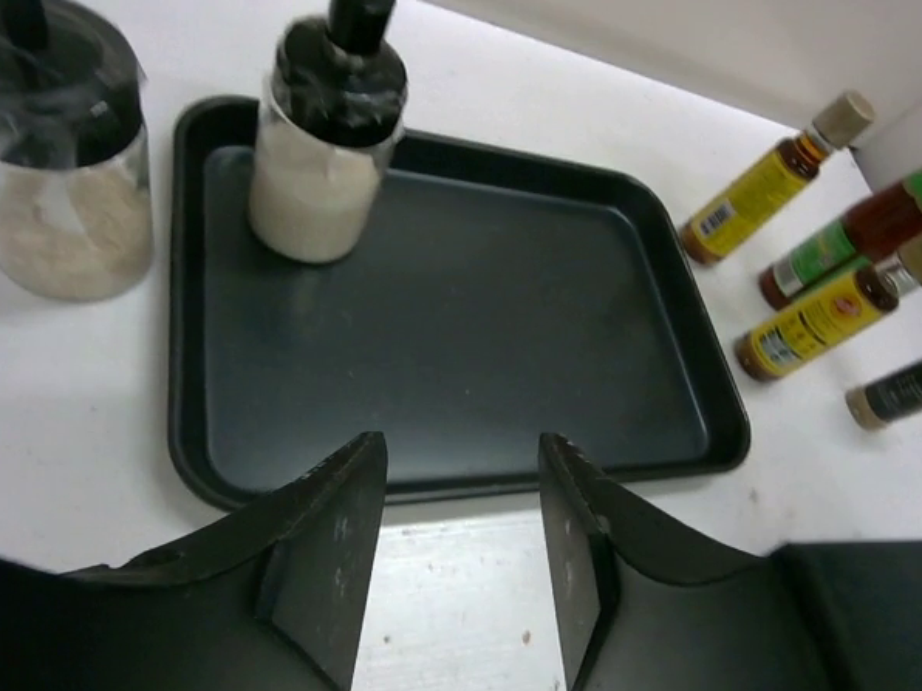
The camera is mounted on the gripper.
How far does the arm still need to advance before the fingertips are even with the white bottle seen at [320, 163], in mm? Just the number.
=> 166
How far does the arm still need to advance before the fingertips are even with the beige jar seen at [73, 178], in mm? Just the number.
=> 110
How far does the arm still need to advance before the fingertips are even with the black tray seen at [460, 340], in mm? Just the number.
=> 163
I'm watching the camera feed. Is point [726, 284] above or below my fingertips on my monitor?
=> above
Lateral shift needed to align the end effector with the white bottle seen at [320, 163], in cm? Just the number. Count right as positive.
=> -6.7
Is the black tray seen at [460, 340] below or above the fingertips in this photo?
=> above
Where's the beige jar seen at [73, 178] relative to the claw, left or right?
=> left
